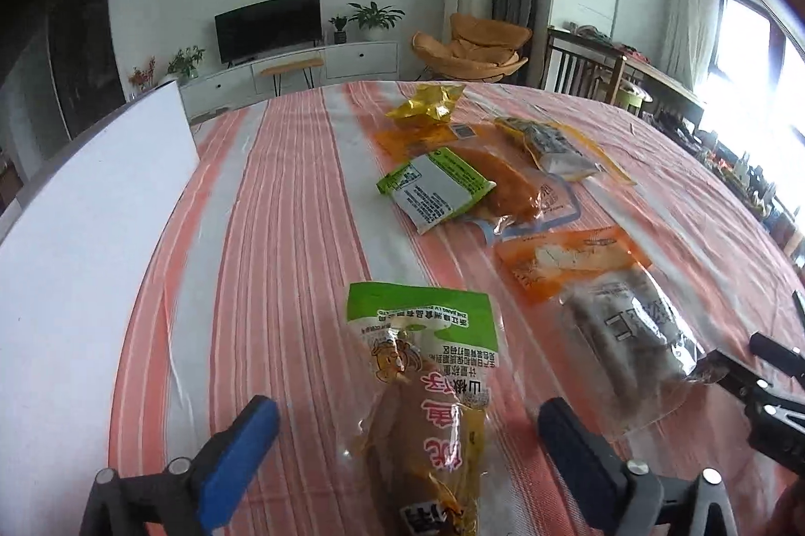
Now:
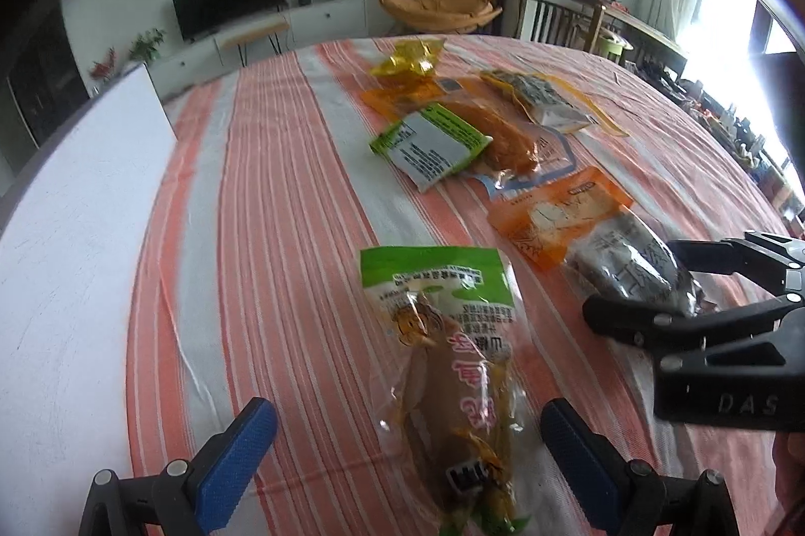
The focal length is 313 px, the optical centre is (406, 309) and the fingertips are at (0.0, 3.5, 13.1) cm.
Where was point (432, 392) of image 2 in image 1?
[400, 428]
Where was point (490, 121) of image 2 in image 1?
[497, 167]
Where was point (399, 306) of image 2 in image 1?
[379, 341]
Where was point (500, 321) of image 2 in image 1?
[481, 365]
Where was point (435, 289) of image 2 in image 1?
[418, 328]
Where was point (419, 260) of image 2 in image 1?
[405, 298]
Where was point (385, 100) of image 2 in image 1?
[399, 142]
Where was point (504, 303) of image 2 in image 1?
[488, 348]
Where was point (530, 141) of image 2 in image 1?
[534, 188]
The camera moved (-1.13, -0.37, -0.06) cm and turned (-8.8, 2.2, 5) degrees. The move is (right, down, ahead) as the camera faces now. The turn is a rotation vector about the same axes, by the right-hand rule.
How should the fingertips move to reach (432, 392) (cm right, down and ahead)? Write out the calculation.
Same point in image 1: (400, 428)
Lens distortion: small
Without the rotation = (400, 428) rotated by (8.8, -2.2, -5) degrees = (396, 376)
Shift in x = 396 − 432 = -36 px
Pixels from centre = 396 − 406 = -10 px
Depth = (focal length × move right − pixels from centre × move ahead) / shift = (313 × (-1.13) − (-10) × (-0.06)) / (-36) = (-353.69 − 0.6) / (-36) = -354.29 / (-36) = 9.8 cm
Right of the camera = (x − centre x) × depth / focal length = (432 − 406) × 9.8 / 313 = 0.8 cm
Down from the camera = (y − centre y) × depth / focal length = (392 − 309) × 9.8 / 313 = 2.6 cm
Offset = (right, down, depth) − fingertips = (0.8, 2.6, 9.8) − (0.0, 3.5, 13.1) = (0.8, -0.9, -3.3) cm
Would closing now pinch that exact spot? maybe
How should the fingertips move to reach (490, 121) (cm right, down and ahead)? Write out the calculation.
Same point in image 1: (497, 167)
Lens distortion: too large to triangulate
Depth ≈ 16.7 cm
Right of the camera ≈ 5.3 cm
Down from the camera ≈ -12.0 cm
Offset = (right, down, depth) − fingertips = (5.3, -12.0, 16.7) − (0.0, 3.5, 13.1) = (5.3, -15.5, 3.6) cm
Would closing now pinch that exact spot? no
